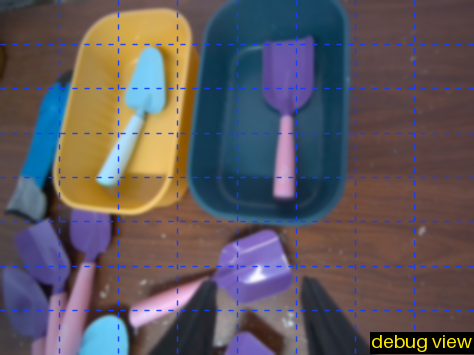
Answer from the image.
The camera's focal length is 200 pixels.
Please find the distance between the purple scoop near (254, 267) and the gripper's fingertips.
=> roughly 0.150 m
